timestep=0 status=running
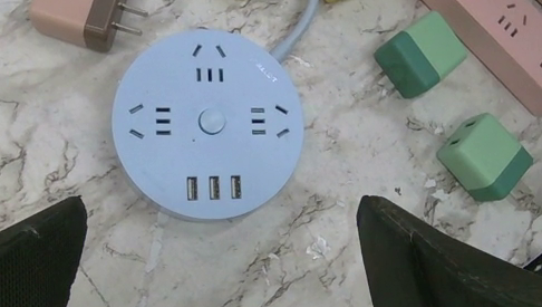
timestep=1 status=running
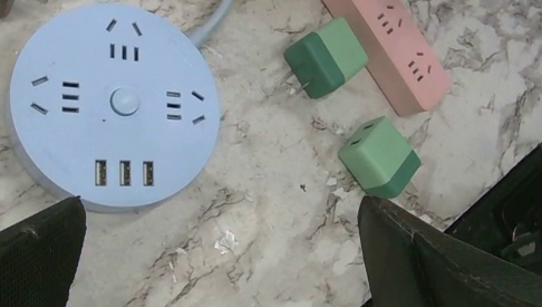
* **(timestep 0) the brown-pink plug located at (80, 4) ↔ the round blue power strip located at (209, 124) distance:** 96 millimeters
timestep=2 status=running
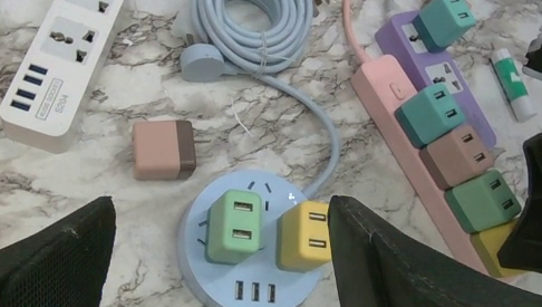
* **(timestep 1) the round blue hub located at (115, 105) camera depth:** 240 millimeters
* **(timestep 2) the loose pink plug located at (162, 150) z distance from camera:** 353 millimeters
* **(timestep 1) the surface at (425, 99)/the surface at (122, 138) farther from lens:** The surface at (425, 99)
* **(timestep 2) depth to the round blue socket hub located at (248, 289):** 336 millimeters
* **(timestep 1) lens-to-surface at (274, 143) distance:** 321 millimeters
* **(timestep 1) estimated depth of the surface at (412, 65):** 365 millimeters
